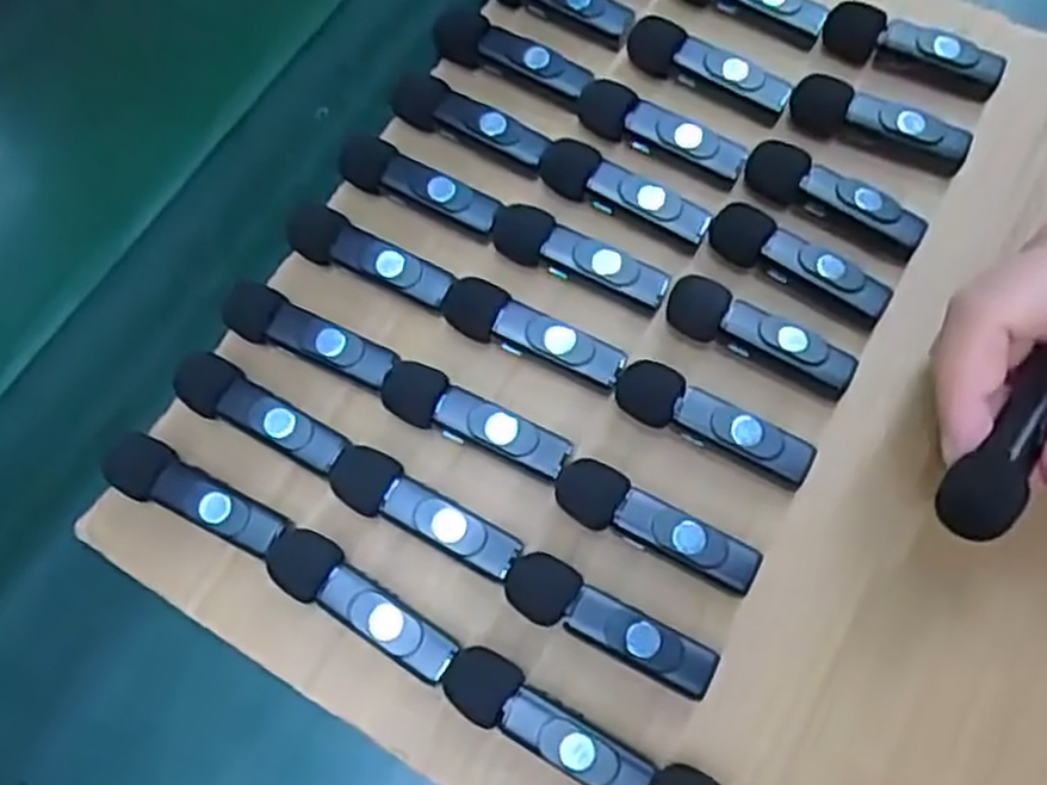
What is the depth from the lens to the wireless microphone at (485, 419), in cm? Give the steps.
Edges: (384, 376), (563, 466)
True size parallel to the image plane ≈ 6.6 cm
Size in pixels = √((563 - 384)² + (466 - 376)²) = 200 px
Focal length ≈ 890 px
Distance = focal length × true size / size in pixels = 890 × 6.6 / 200 = 29.4 cm
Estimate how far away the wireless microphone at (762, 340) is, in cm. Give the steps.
Edges: (670, 293), (850, 383)
True size parallel to the image plane ≈ 6.7 cm
Size in pixels = √((850 - 670)² + (383 - 293)²) = 201 px
Distance = focal length × true size / size in pixels = 890 × 6.7 / 201 = 29.7 cm
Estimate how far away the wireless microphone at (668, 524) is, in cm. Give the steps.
Edges: (558, 476), (751, 585)
True size parallel to the image plane ≈ 7.0 cm
Size in pixels = √((751 - 558)² + (585 - 476)²) = 222 px
Distance = focal length × true size / size in pixels = 890 × 7.0 / 222 = 28.1 cm
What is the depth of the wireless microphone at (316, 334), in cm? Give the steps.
Edges: (227, 297), (385, 376)
True size parallel to the image plane ≈ 6.0 cm
Size in pixels = √((385 - 227)² + (376 - 297)²) = 177 px
Distance = focal length × true size / size in pixels = 890 × 6.0 / 177 = 30.2 cm
